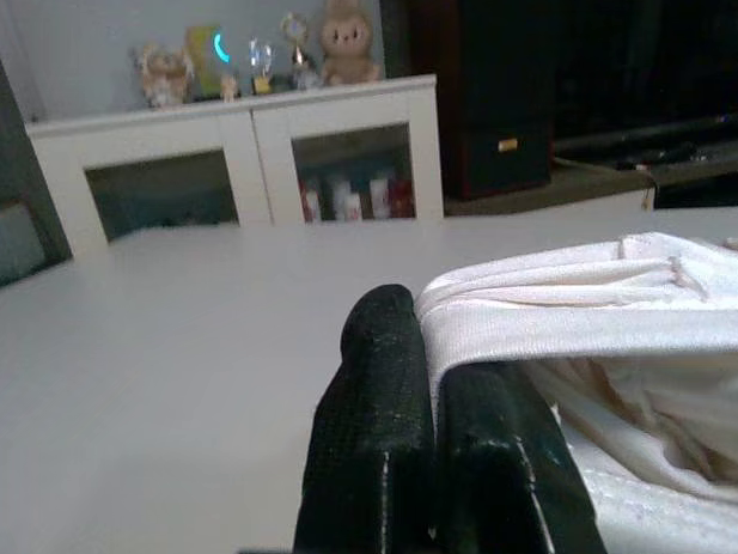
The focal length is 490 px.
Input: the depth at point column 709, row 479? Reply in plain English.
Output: The distance between the lens and point column 709, row 479 is 0.083 m.
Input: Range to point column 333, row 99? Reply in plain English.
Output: Point column 333, row 99 has a depth from the camera of 0.910 m.
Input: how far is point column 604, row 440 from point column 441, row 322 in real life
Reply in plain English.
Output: The estimated distance from point column 604, row 440 to point column 441, row 322 is 0.040 m.
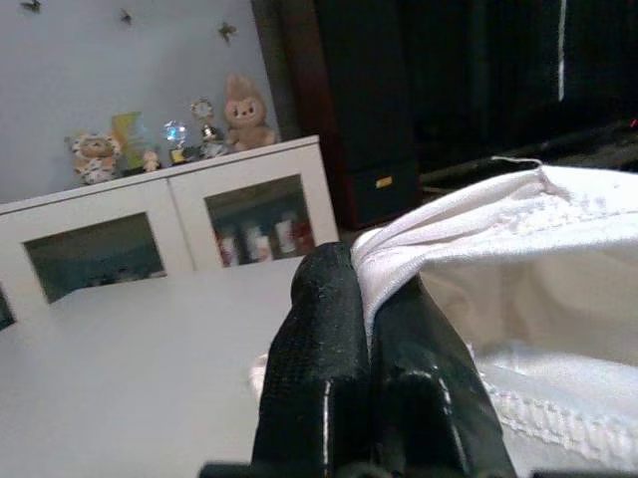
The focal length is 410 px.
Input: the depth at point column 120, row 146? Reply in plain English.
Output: The distance between the lens and point column 120, row 146 is 1.073 m.
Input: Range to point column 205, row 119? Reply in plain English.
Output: Point column 205, row 119 has a depth from the camera of 1.157 m.
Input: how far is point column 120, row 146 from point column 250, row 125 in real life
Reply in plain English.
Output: The estimated distance from point column 120, row 146 to point column 250, row 125 is 0.354 m.
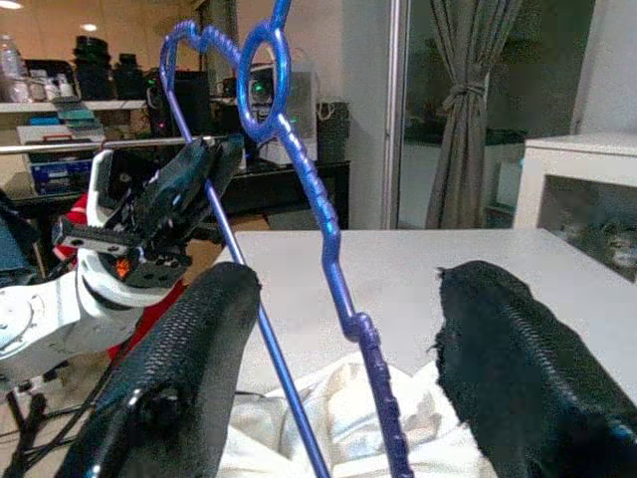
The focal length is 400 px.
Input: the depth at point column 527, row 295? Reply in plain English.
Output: The distance between the lens and point column 527, row 295 is 0.081 m.
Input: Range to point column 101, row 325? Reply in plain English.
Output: Point column 101, row 325 has a depth from the camera of 0.285 m.
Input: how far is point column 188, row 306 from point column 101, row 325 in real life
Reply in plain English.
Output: The estimated distance from point column 188, row 306 to point column 101, row 325 is 0.253 m.
